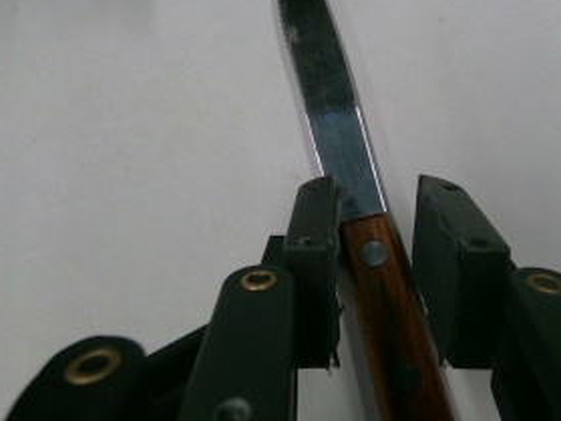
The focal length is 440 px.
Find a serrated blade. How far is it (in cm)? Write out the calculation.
Location: (332, 103)
Edge pixels: (301, 84), (347, 72)
Apparent span = √((347 − 301)² + (84 − 72)²) = 48 px
Real span ≈ 1.3 cm
Depth = focal length × real span / apparent span = 440 × 1.3 / 48 = 11.9 cm
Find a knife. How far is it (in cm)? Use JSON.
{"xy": [397, 345], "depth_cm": 8.7}
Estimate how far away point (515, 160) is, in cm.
11.7
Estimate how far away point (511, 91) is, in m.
0.125
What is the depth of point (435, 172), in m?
0.116
